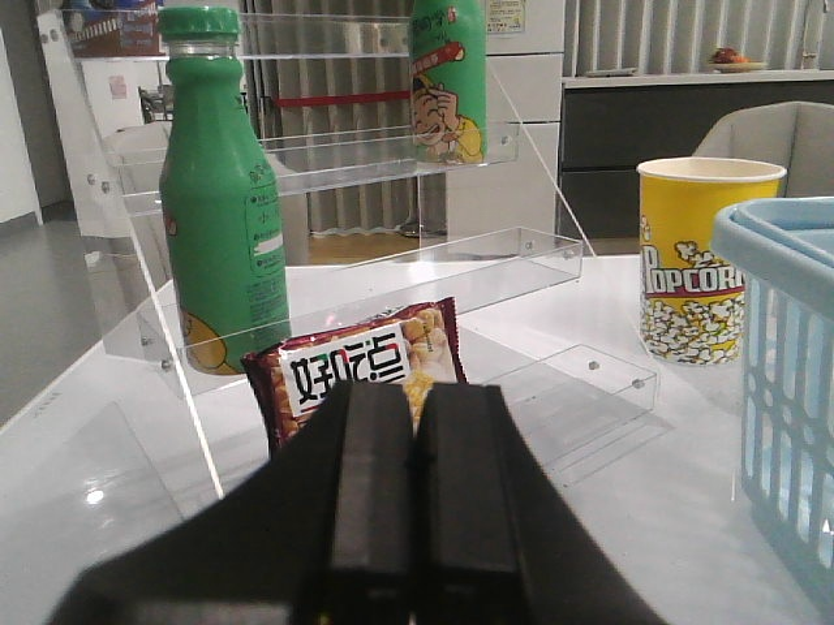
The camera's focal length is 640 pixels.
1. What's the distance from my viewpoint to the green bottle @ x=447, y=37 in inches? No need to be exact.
20
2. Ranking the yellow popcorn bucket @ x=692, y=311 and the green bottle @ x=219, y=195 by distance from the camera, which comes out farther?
yellow popcorn bucket
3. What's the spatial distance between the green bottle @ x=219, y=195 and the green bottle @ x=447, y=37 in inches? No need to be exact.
10
